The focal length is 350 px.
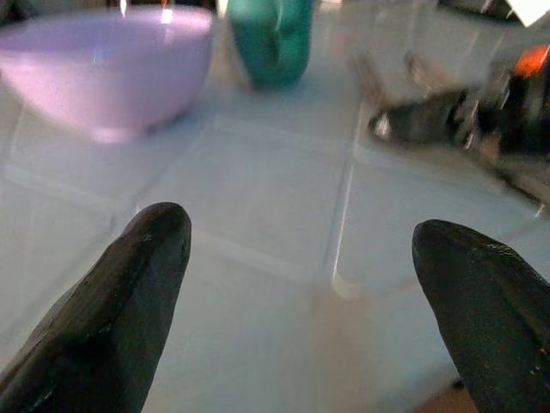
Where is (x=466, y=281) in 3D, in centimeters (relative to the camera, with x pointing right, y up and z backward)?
(4.2, -1.7, -7.6)

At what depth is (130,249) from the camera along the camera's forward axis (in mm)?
71

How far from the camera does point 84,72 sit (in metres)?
0.180

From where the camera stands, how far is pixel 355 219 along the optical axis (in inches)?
6.49

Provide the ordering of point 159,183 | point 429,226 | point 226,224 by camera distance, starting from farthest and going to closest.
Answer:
1. point 159,183
2. point 226,224
3. point 429,226

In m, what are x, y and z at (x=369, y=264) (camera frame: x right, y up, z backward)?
(0.038, -0.024, -0.143)

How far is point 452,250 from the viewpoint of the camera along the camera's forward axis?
0.081 meters

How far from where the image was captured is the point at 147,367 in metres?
0.072

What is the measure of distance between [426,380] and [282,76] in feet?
0.802

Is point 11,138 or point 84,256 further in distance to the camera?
point 11,138

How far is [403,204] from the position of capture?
17.3cm

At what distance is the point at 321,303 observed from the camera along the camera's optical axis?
129 mm

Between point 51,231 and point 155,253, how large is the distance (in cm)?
12.0

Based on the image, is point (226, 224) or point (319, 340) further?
point (226, 224)

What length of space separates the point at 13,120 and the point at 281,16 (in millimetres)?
216

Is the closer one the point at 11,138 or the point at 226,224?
the point at 226,224

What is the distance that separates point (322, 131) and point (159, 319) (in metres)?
0.182

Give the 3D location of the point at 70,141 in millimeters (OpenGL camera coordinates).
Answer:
(-138, 43, -232)

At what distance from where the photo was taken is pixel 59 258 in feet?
0.488

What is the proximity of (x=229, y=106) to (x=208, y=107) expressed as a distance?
1.6cm

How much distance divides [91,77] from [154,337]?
0.531 feet

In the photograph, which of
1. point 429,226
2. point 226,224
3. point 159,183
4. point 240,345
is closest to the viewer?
point 429,226

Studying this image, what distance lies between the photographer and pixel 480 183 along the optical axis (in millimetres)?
183
